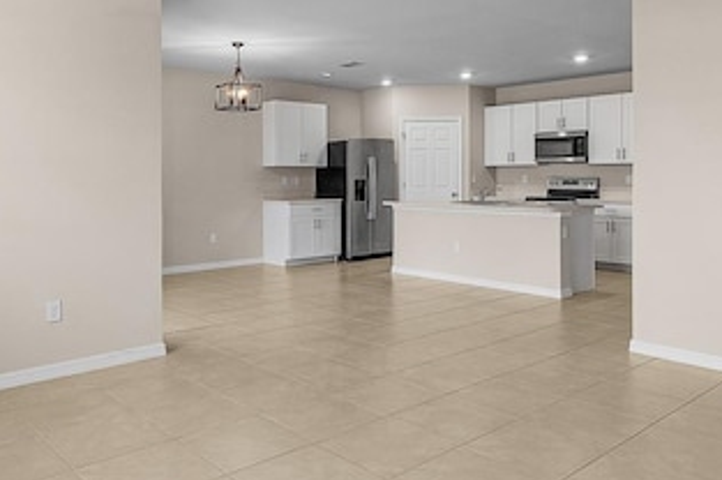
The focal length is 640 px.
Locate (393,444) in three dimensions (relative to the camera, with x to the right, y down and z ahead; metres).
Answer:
(0.14, 0.92, 3.01)

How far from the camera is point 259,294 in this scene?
668cm

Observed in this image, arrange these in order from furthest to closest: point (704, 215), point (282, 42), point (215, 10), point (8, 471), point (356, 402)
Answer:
point (282, 42), point (215, 10), point (704, 215), point (356, 402), point (8, 471)

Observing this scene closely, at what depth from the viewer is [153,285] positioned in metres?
4.30

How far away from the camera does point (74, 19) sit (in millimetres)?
3784

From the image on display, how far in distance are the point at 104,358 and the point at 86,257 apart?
67 cm

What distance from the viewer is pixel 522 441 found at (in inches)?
121

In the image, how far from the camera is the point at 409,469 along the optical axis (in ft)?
9.08

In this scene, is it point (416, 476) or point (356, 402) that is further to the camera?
point (356, 402)

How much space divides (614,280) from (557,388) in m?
4.21

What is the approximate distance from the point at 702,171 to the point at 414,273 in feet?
13.5

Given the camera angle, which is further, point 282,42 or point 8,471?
point 282,42

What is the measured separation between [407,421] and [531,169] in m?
6.90

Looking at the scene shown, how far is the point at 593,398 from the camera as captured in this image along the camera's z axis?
144 inches

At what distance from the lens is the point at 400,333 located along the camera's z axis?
5.06 m

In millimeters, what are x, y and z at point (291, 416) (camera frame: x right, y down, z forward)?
(-364, 891, 3335)

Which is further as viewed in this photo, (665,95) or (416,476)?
(665,95)

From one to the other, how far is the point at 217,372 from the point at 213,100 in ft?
16.6

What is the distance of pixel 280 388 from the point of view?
3.76 m

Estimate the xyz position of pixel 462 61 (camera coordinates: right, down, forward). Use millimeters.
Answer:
(1186, -2139, 7542)

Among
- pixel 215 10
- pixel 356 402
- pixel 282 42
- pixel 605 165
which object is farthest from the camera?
pixel 605 165

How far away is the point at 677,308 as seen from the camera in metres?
4.35

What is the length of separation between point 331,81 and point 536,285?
4329 mm
